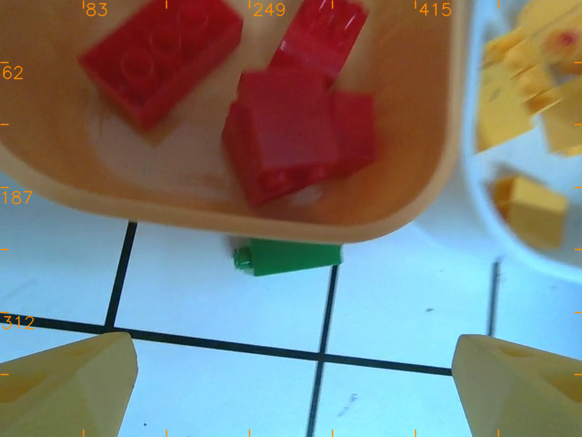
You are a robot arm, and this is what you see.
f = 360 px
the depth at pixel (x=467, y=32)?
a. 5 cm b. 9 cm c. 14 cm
c

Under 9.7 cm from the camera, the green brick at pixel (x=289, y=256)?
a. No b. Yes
a

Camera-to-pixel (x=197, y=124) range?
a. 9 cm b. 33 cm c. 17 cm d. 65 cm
c

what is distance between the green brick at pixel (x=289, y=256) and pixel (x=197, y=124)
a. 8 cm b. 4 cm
a

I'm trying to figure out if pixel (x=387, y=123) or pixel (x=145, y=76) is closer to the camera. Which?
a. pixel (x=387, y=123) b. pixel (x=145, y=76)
b

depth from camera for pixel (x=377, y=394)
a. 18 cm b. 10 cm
a

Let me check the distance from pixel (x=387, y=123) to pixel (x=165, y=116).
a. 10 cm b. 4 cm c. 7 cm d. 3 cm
a

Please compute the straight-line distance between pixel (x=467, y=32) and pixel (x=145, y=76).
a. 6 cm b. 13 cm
b

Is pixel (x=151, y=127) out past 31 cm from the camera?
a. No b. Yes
a

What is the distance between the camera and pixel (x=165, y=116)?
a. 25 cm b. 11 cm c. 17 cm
c

